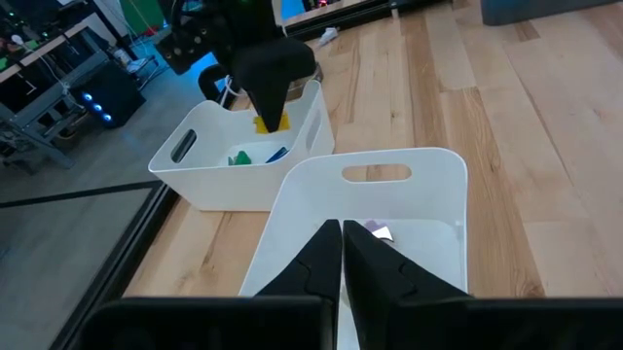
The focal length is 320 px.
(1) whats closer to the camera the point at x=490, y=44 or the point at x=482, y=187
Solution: the point at x=482, y=187
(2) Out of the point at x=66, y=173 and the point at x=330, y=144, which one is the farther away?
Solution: the point at x=66, y=173
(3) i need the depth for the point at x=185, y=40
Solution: 25.8 cm
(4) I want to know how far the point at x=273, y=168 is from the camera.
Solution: 28.8 cm
